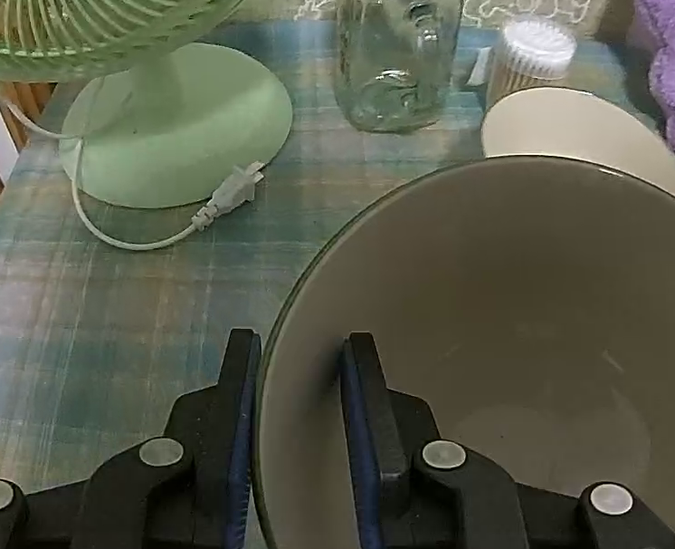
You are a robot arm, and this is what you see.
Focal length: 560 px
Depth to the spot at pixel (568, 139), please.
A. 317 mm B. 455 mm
A. 317 mm

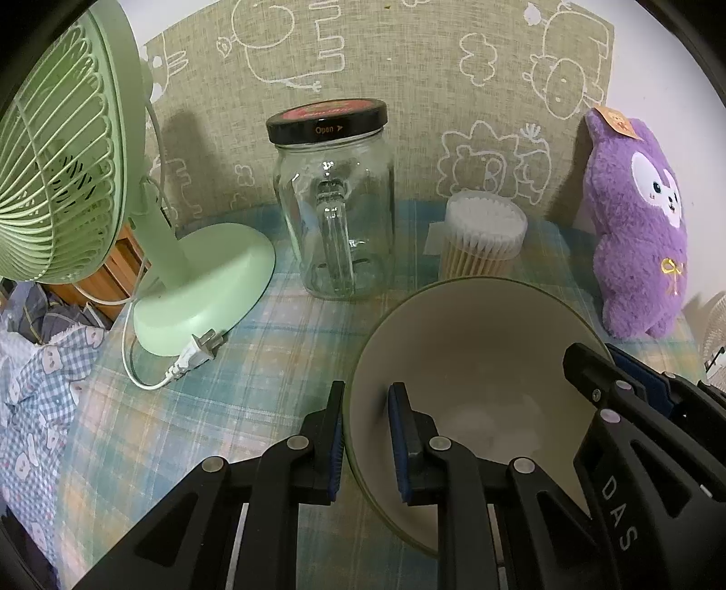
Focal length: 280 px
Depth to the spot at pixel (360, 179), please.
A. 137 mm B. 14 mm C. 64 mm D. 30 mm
A. 137 mm

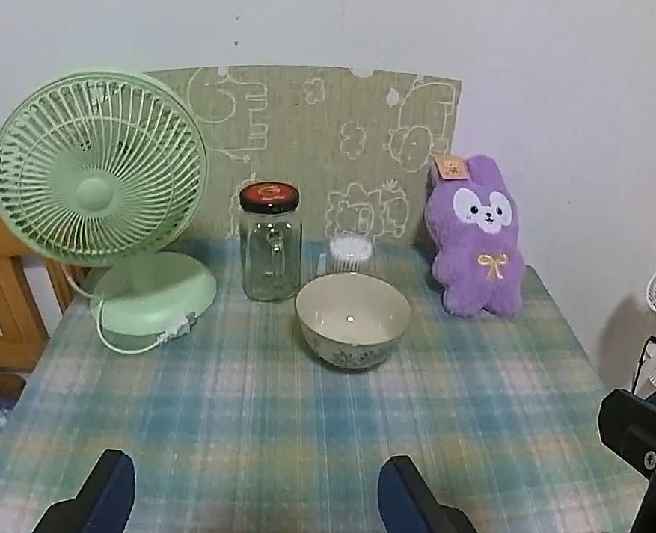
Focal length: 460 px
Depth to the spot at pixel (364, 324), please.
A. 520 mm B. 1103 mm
A. 520 mm

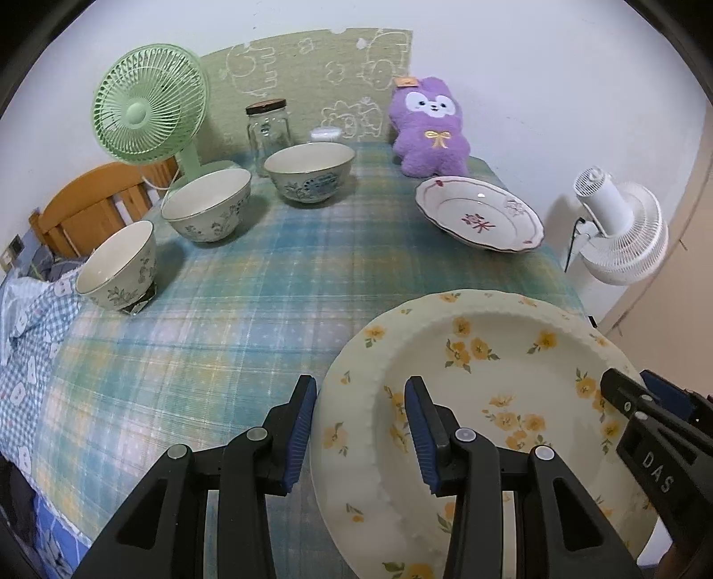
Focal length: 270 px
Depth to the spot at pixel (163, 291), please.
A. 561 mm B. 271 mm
B. 271 mm

